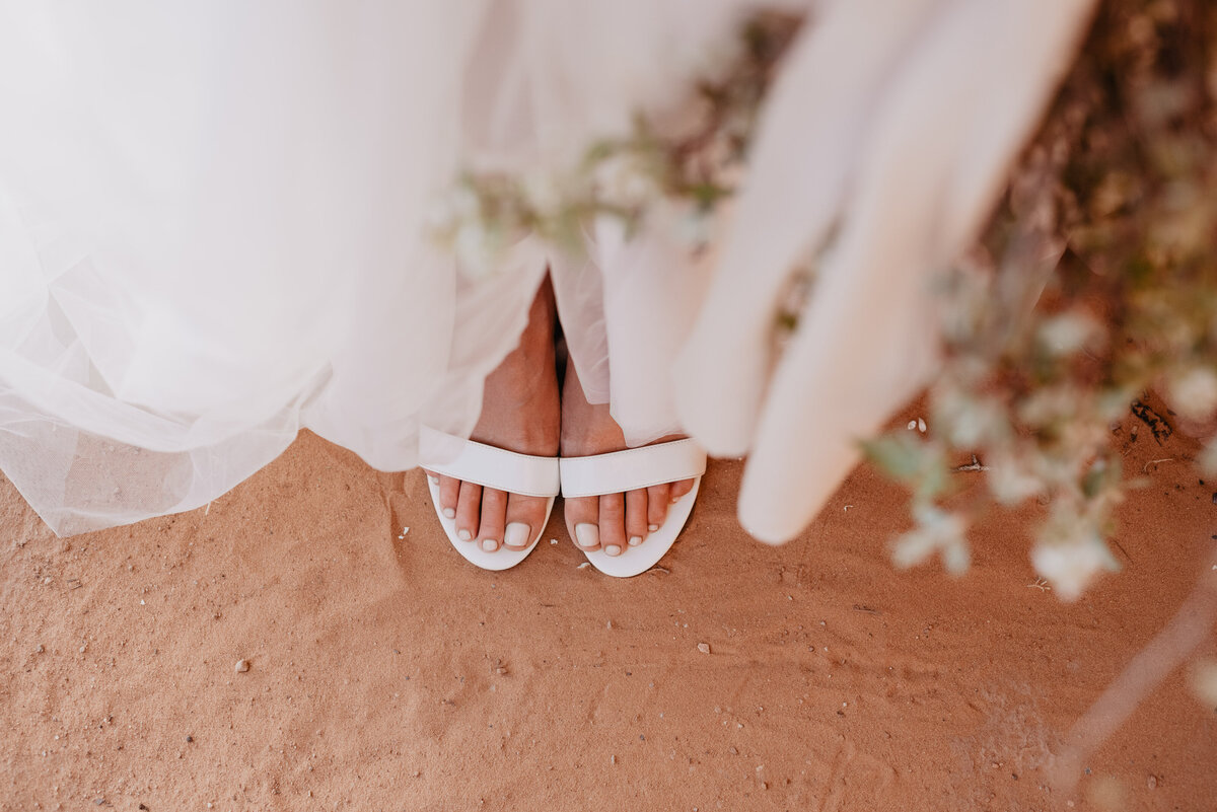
Query: How wide must the gripper open to fit around the white flower located at (1071, 564)?
[A] 1 inch [B] 2 inches
Result: A
Query: How wide is the white sandal located at (632, 480) where the fingers would close on it?
[A] 2 inches [B] 7 inches [C] 4 inches [D] 12 inches
Result: C
Query: Find the distance between the white sandal located at (632, 480) and the white flower located at (1071, 564).
[A] 67 inches [B] 41 inches [C] 15 inches [D] 25 inches
Result: C
